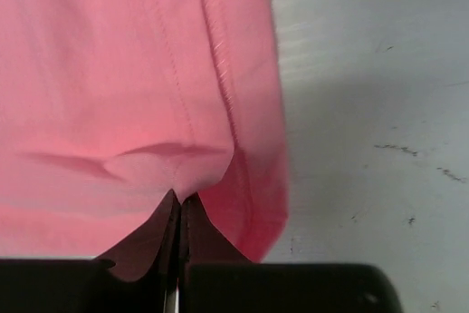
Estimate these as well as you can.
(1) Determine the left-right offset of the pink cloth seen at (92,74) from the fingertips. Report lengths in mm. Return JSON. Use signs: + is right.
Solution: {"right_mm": -39}
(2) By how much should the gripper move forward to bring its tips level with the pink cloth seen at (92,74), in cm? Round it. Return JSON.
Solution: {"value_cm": 4}
